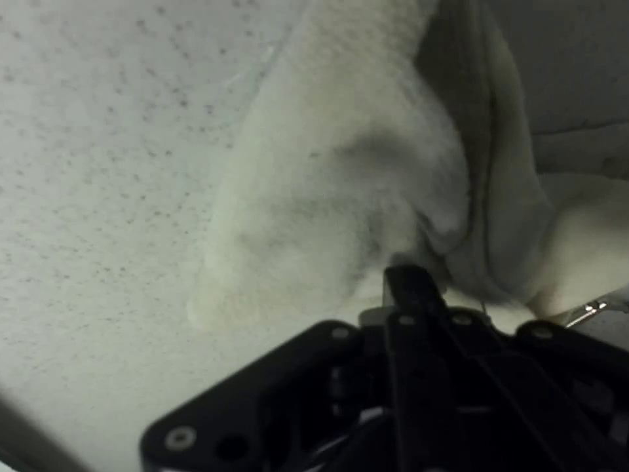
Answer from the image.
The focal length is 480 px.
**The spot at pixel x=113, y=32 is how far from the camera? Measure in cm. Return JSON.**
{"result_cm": 10.7}

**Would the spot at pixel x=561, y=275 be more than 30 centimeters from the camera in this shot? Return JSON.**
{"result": false}

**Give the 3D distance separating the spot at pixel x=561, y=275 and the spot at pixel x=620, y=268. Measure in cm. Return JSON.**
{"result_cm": 2.4}

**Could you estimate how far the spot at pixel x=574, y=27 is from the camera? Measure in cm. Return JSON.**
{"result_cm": 12.3}

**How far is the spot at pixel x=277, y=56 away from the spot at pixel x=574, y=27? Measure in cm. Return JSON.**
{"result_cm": 7.6}

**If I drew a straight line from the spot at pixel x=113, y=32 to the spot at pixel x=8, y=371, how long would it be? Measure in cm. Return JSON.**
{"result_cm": 20.7}

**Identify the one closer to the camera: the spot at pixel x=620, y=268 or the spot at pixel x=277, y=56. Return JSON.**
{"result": "spot at pixel x=277, y=56"}

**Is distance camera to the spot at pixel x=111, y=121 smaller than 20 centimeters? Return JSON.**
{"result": true}

